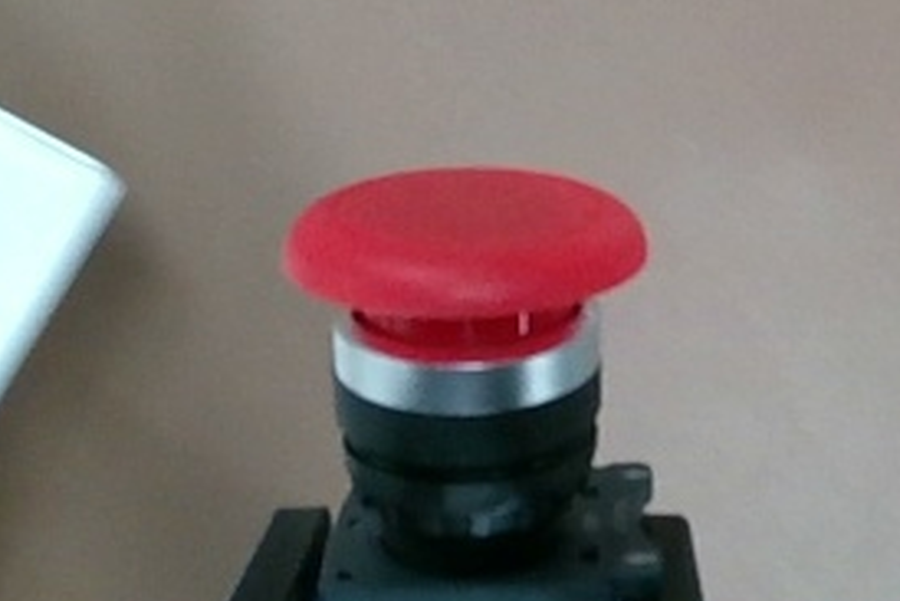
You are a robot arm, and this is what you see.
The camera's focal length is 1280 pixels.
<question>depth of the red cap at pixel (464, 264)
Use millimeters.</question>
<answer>142 mm.</answer>
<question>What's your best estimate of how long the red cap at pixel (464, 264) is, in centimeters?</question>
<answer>4 cm.</answer>
